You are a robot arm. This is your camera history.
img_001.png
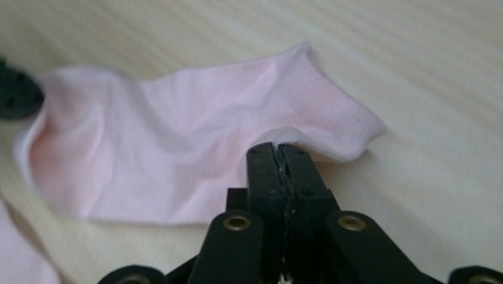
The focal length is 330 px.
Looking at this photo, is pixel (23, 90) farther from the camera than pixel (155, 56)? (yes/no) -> No
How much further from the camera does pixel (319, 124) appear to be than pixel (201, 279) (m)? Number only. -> 0.080
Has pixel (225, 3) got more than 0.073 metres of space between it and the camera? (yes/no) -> Yes
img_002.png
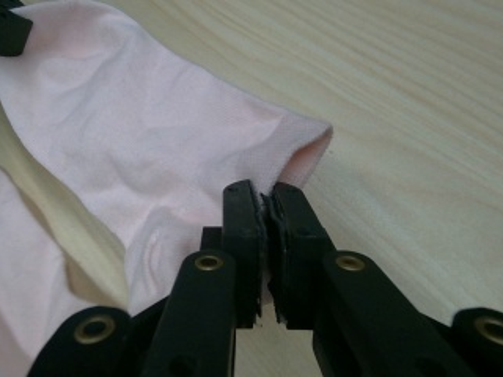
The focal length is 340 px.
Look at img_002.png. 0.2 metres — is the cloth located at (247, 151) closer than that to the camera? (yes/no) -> Yes
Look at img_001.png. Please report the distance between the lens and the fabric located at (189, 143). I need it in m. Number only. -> 0.147
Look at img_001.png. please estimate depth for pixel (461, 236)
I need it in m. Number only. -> 0.131
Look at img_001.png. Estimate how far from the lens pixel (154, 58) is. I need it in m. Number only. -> 0.178
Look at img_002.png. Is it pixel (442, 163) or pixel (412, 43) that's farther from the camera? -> pixel (412, 43)
